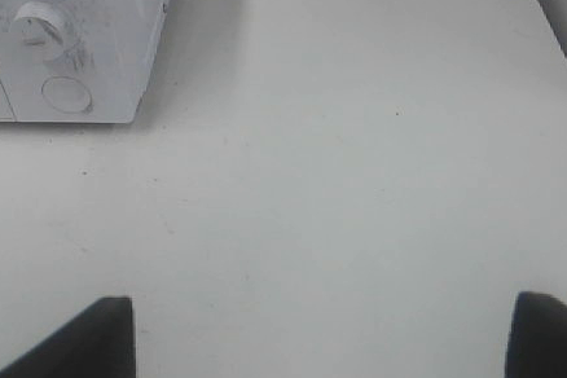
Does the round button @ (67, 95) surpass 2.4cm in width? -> Yes.
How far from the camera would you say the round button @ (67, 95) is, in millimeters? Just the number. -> 502
